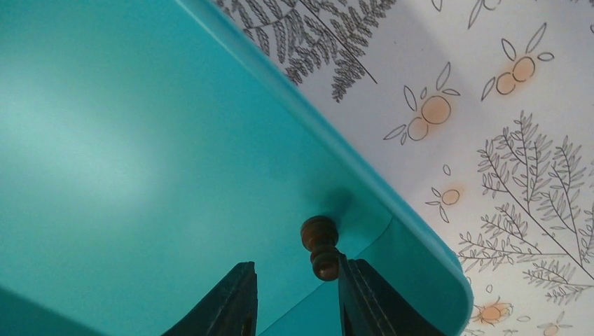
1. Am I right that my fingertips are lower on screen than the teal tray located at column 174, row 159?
yes
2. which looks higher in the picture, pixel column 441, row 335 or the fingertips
the fingertips
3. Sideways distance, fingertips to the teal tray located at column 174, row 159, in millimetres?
left: 51 mm
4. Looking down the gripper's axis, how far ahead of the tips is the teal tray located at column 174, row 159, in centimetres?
about 3.3 cm
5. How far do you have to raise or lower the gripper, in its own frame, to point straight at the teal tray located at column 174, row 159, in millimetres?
up: 26 mm
